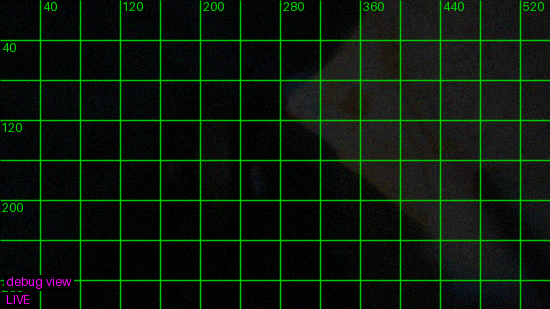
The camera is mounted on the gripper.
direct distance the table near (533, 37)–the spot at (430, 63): 0.020 metres
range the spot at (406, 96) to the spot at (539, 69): 0.026 metres
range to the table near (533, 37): 0.094 metres
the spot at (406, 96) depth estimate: 0.103 metres
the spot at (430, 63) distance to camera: 0.101 metres
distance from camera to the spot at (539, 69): 0.094 metres
